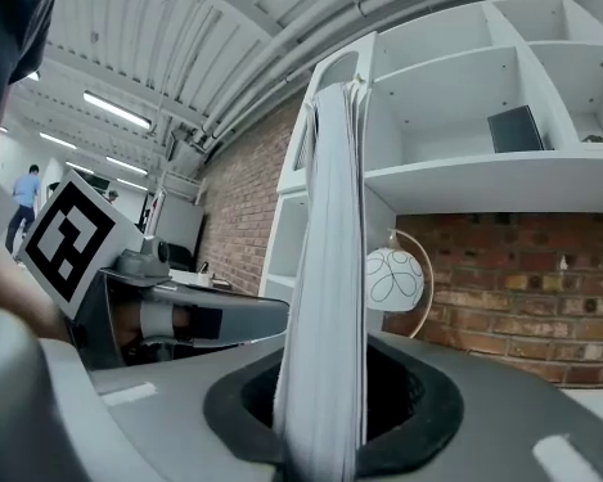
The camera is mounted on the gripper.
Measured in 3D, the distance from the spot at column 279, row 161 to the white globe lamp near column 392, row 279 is 127.7 centimeters.
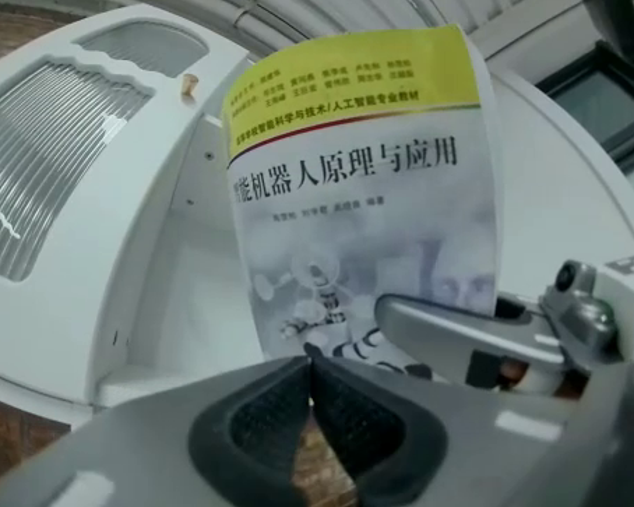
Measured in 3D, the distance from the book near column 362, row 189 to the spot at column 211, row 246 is 39.3 centimeters.
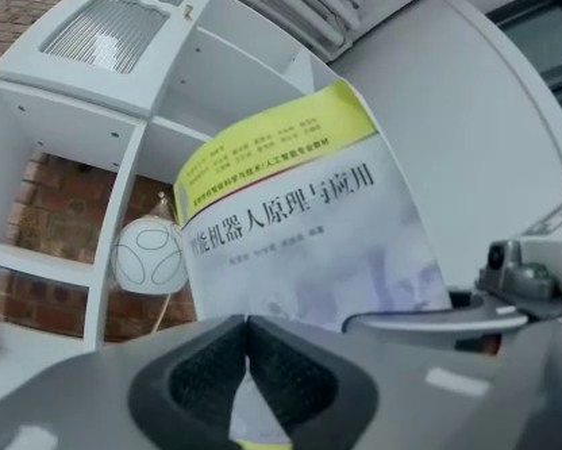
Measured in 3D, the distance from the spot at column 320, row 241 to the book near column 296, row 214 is 2.2 centimeters.
